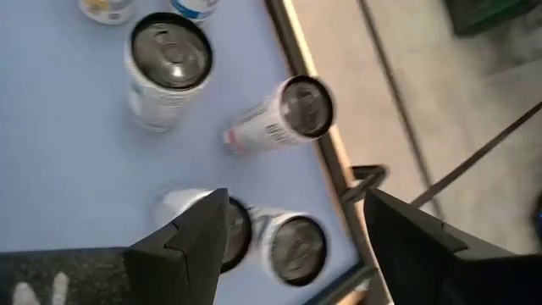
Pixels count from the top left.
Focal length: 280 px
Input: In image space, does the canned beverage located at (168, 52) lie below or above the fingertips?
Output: above
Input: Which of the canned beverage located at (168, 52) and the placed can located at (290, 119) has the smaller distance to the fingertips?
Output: placed can
